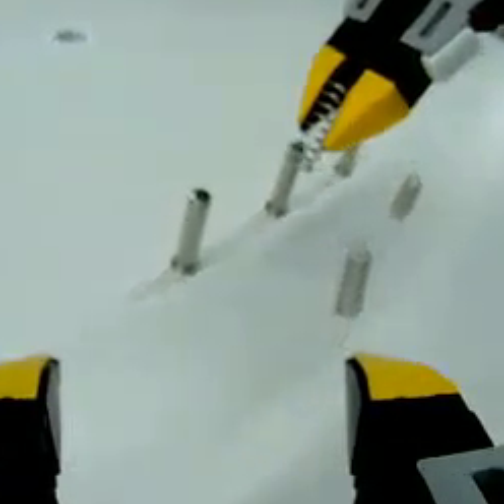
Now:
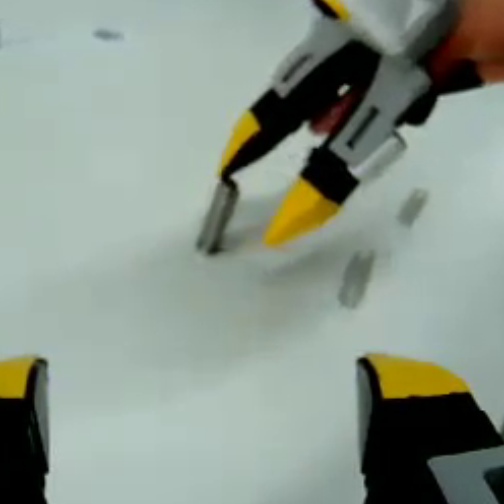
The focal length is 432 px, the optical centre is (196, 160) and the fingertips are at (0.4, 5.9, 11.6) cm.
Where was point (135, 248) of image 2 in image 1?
[109, 271]
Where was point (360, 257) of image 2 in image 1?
[355, 258]
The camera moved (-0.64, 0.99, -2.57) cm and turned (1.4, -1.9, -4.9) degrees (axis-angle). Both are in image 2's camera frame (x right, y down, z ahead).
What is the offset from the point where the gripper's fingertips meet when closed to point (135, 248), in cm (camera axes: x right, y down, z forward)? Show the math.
Match in image 1: (109, 271)
Lens distortion: small
Corrected for the turn = (109, 271) rotated by (-1.4, 1.9, 4.9) degrees = (114, 274)
Parallax in y = 274 - 248 = 26 px
Pixels from centre = 274 - 160 = 114 px
Depth = (focal length · move down - pixels from centre · move ahead) / parallax = (432 · 0.99 - 114 · (-2.57)) / 26 = (427.68 - (-292.98)) / 26 = 720.66 / 26 = 27.7 cm
Right of the camera ≈ -4.0 cm
Down from the camera ≈ 5.8 cm
Offset = (right, down, depth) - fingertips = (-4.0, 5.8, 27.7) - (0.4, 5.9, 11.6) = (-4.4, -0.1, 16.1) cm
Between the fingers? no
